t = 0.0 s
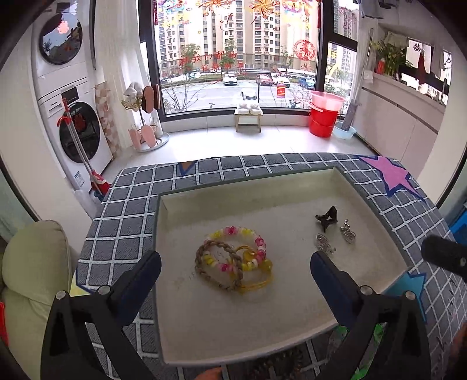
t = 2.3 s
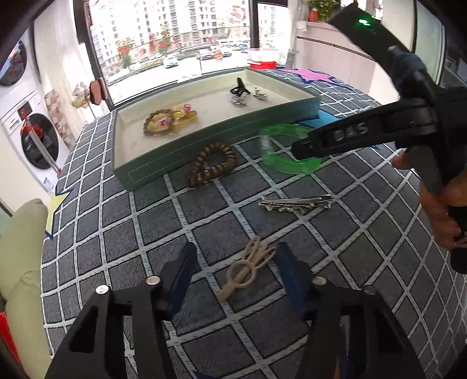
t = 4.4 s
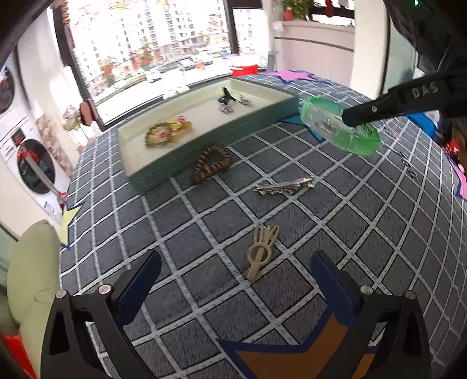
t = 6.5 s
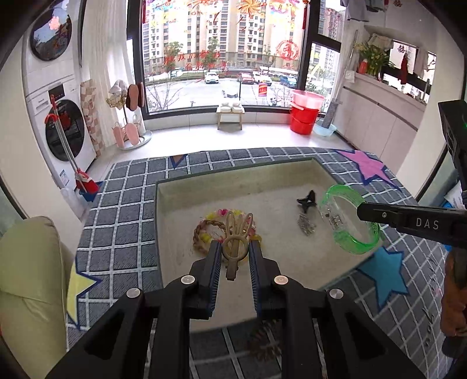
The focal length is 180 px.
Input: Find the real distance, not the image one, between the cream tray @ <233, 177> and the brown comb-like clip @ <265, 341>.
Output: 23.3 cm
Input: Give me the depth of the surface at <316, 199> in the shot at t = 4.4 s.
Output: 14.9 cm
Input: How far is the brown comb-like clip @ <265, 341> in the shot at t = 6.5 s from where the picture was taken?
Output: 14.0 cm
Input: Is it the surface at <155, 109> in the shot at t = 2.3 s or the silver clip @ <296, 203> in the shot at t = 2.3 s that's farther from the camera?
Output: the surface at <155, 109> in the shot at t = 2.3 s
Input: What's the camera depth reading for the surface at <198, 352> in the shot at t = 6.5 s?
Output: 12.9 cm
